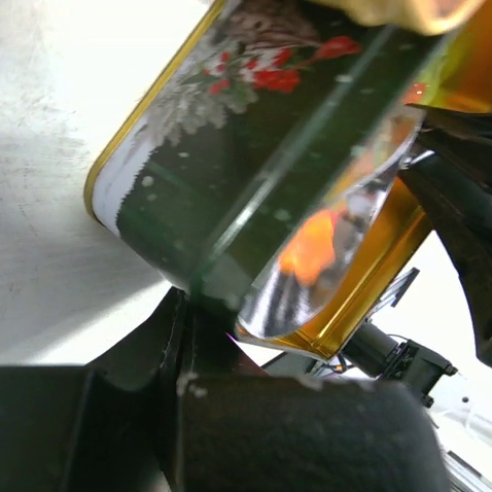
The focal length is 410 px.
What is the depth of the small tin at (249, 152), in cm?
8.9
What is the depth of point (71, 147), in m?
0.096
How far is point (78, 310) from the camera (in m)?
0.132
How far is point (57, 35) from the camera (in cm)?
7.9
